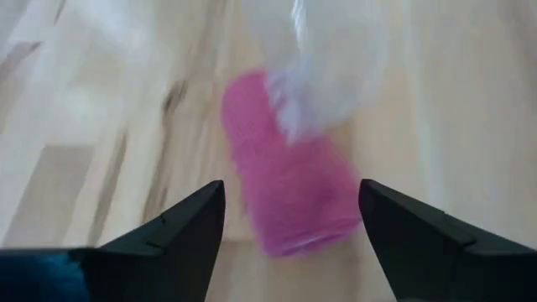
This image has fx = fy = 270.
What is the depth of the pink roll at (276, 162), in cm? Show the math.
True size ≈ 5.8 cm
Opposite edges: (239, 173), (333, 146)
Size in pixels = √((333 − 239)² + (173 − 146)²) = 98 px
Distance from the camera = focal length × true size / size in pixels = 270 × 5.8 / 98 = 16.0 cm
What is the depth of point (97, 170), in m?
0.188
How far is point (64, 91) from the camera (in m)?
0.221
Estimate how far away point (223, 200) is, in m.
0.100
